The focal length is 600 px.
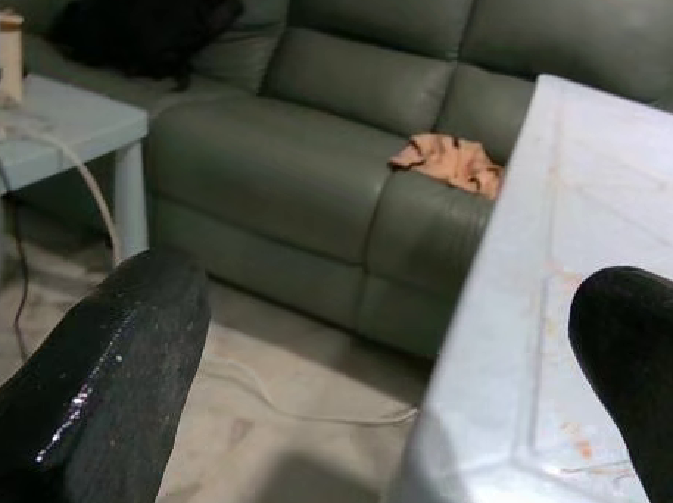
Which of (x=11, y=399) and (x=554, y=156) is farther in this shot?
(x=554, y=156)

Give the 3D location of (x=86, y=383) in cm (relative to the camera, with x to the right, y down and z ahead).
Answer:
(-2.6, 1.4, 6.4)

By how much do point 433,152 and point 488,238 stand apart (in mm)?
1017

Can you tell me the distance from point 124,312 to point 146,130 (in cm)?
121.2

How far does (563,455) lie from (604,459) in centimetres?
1.6

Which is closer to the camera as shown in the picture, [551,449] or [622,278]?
[622,278]

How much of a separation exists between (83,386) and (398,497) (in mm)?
150

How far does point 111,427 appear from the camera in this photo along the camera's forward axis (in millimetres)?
65

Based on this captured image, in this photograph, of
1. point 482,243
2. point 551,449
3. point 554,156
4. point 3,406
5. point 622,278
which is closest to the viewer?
point 3,406

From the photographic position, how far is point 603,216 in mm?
414

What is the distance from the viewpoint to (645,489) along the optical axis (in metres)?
0.083

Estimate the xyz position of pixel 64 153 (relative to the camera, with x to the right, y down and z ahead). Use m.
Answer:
(-0.443, -0.160, 0.995)

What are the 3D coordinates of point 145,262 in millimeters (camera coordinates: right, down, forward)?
(-29, 2, 92)

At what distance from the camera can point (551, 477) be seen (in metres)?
0.197

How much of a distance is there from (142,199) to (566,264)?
109.5 centimetres

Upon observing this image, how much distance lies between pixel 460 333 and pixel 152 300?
0.193 meters

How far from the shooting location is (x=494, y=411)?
0.712 feet

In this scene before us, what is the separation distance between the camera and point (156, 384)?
77 mm

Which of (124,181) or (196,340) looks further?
(124,181)

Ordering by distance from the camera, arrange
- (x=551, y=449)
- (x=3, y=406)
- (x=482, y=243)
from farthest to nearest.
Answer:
(x=482, y=243) → (x=551, y=449) → (x=3, y=406)

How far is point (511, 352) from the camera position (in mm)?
250

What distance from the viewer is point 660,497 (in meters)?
0.079

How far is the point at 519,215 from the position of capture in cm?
38.1
